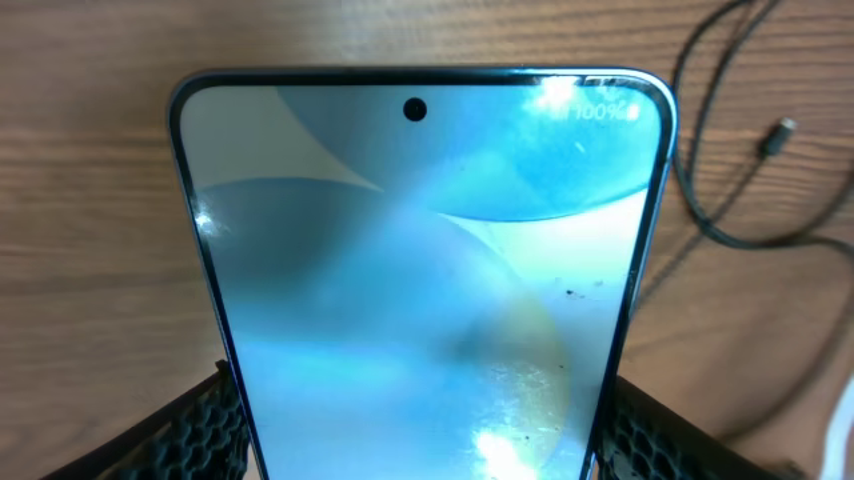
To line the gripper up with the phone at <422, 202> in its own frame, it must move 4.7 centimetres up.
